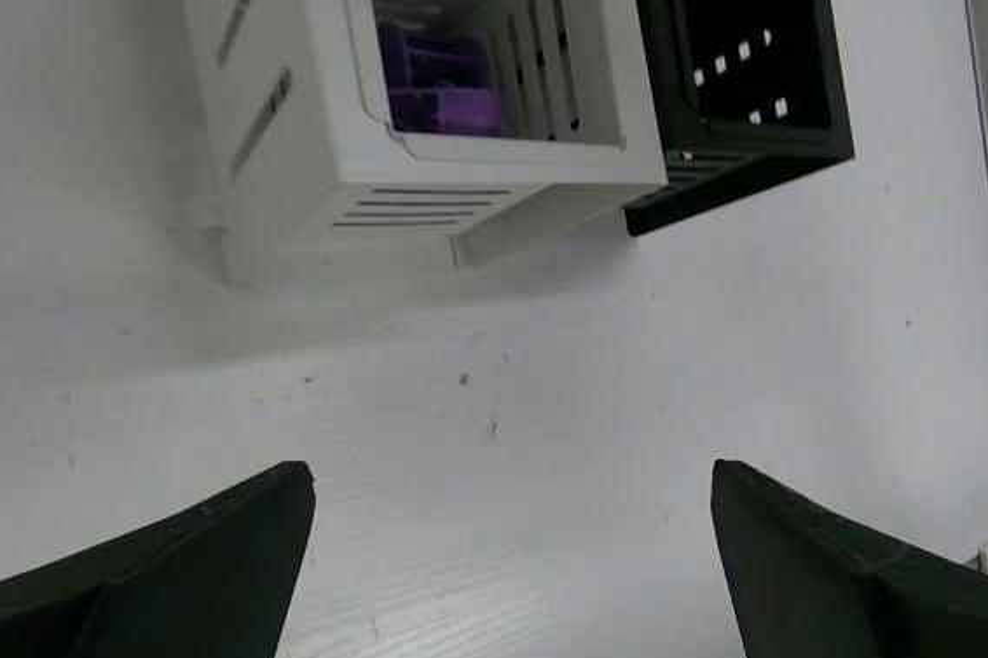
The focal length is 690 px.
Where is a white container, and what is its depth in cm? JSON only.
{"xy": [316, 168], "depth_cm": 16.3}
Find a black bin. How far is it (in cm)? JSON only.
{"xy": [741, 42], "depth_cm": 28.7}
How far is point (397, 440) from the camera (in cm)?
29.4
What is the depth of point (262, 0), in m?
0.172
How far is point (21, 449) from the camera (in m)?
0.222
